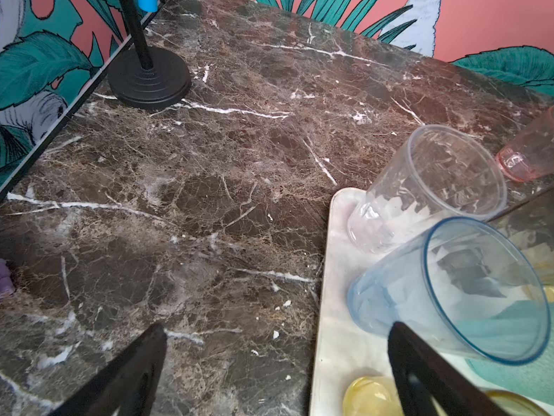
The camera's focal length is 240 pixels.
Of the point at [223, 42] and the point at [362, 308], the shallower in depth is the point at [362, 308].
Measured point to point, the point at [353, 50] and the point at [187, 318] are 53.5 cm apart.
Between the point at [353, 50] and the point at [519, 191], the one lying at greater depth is the point at [353, 50].
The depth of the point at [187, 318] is 24.3 cm.
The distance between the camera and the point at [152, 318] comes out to 23.8 cm.
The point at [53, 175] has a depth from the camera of 27.6 cm.
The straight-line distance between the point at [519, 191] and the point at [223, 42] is 56.1 cm.
